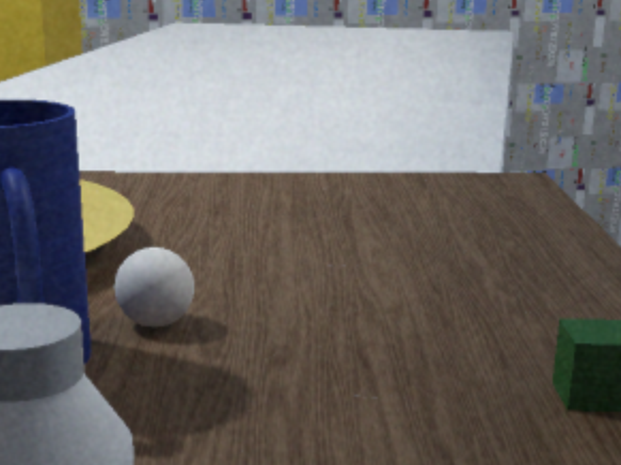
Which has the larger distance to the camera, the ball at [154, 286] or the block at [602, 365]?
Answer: ball
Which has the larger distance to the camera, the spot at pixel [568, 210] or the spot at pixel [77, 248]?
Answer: spot at pixel [568, 210]
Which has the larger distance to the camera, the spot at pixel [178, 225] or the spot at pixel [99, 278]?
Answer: spot at pixel [178, 225]
